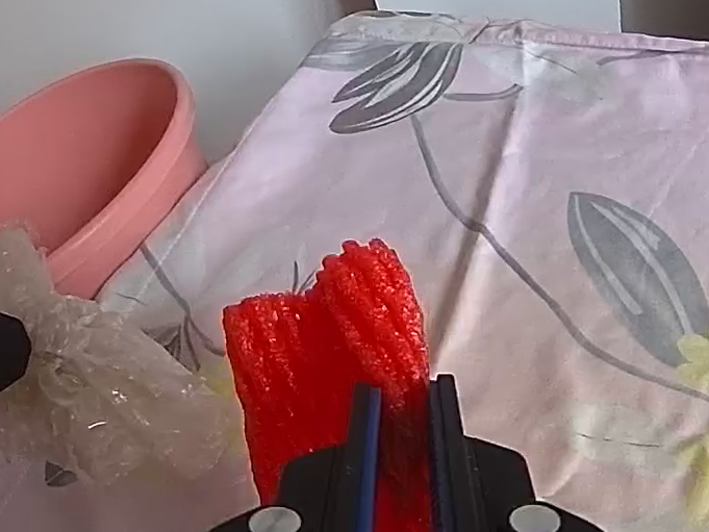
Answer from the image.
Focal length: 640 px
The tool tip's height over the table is 7.3 cm.
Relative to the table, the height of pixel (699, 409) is 0.0 cm.
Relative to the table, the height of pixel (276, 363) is 7.6 cm.
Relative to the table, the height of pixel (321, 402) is 7.5 cm.
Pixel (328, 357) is 7.9 cm above the table.
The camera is 18.7 cm above the table.
